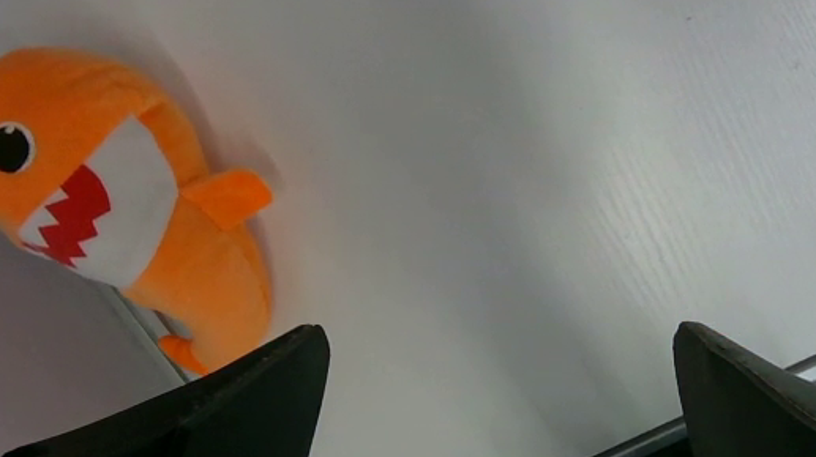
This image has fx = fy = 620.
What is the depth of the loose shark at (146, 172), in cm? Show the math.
True size ≈ 9.5 cm
Endpoints: (74, 269), (186, 119)
Apparent size = √((186 - 74)² + (269 - 119)²) = 187 px
Distance = focal length × true size / apparent size = 620 × 9.5 / 187 = 31.5 cm
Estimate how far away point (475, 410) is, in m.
0.408
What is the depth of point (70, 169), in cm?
28.0
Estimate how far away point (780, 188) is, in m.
0.355
